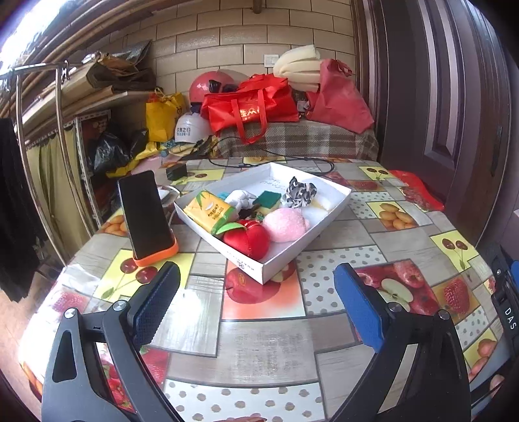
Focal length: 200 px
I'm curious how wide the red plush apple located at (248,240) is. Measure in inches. 2.2 inches
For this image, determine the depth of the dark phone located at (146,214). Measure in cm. 29.8 centimetres
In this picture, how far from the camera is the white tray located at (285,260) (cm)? 27.3 centimetres
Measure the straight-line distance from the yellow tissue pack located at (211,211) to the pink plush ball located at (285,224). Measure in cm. 11.5 centimetres
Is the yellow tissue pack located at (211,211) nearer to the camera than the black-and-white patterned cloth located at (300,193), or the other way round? The yellow tissue pack
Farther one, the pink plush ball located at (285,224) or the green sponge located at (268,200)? The green sponge
